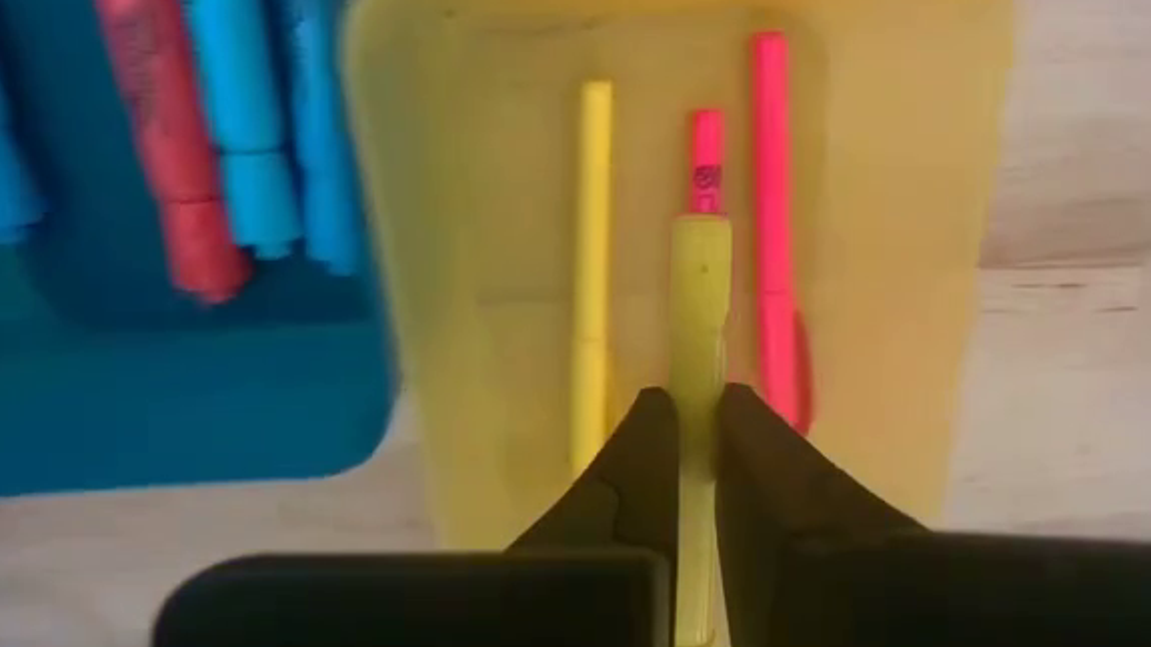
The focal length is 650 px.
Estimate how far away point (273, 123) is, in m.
0.16
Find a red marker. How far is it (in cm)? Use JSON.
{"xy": [181, 171], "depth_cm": 16.4}
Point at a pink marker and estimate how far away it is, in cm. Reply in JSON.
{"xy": [781, 339], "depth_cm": 21.0}
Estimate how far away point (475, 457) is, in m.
0.22
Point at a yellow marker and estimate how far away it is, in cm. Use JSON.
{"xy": [591, 323], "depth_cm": 20.3}
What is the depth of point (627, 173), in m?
0.19
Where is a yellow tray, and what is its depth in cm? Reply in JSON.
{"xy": [489, 23], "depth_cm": 17.4}
